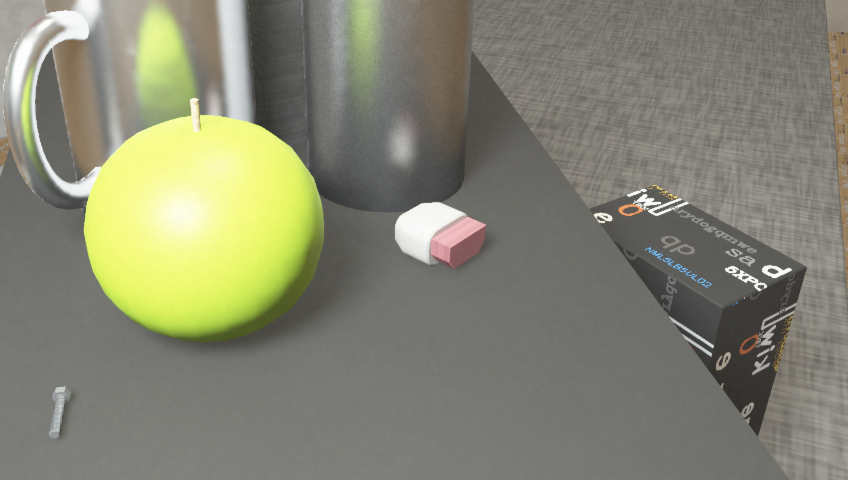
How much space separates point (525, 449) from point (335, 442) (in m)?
0.057

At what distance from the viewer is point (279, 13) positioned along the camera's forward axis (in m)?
0.412

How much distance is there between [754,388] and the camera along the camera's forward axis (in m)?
0.474

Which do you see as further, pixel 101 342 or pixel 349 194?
pixel 349 194

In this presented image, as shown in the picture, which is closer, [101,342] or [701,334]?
[101,342]

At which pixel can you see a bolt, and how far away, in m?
[58, 411], 0.284 m

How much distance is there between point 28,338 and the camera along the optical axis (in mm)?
319

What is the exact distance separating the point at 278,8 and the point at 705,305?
231 millimetres

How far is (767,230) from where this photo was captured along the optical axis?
0.809m

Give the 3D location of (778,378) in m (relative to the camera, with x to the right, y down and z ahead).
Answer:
(0.241, 0.094, 0.641)

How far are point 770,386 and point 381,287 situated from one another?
242 millimetres

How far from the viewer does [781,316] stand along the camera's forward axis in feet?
1.492

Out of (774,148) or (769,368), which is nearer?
(769,368)

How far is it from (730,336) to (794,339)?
27.8 centimetres

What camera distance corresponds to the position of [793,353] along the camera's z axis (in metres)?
0.664

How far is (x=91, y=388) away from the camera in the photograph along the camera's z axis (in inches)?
11.75

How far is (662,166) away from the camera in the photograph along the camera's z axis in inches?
35.71

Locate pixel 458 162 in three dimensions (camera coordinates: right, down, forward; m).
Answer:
(0.015, -0.033, 0.407)
